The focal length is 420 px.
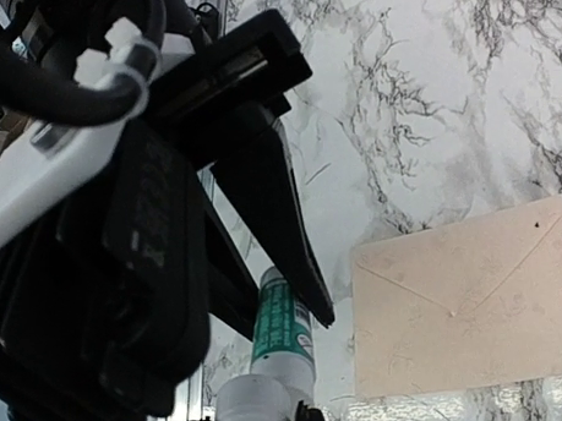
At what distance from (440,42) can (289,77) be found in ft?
0.928

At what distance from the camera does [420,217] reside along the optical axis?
0.971 ft

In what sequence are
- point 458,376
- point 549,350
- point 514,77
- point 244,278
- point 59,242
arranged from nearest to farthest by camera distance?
point 59,242
point 244,278
point 549,350
point 458,376
point 514,77

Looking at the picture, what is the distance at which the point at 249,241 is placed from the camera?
14.96 inches

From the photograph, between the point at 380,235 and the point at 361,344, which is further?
the point at 380,235

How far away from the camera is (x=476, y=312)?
246mm

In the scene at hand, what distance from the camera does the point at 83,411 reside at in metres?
0.045

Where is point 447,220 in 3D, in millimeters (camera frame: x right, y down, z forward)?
(117, 7, 283)

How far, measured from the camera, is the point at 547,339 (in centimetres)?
21.4

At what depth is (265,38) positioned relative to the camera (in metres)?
0.104

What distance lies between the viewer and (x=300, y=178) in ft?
1.232

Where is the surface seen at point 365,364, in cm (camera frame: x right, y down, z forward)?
(6.0, 10.5, 27.5)

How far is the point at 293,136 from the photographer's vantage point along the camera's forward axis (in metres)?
0.400

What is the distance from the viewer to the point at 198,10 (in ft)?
1.967

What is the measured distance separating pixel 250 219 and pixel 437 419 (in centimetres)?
20.0

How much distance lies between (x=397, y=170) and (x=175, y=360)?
297 millimetres

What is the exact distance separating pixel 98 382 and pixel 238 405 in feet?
0.172

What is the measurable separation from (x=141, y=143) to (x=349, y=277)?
262 millimetres

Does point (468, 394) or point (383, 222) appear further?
point (383, 222)

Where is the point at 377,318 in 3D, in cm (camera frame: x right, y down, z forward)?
(6.8, 7.5, 28.4)

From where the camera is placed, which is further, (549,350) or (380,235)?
(380,235)

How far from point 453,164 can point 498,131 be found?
44 mm

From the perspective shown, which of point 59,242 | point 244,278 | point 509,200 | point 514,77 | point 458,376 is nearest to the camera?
point 59,242
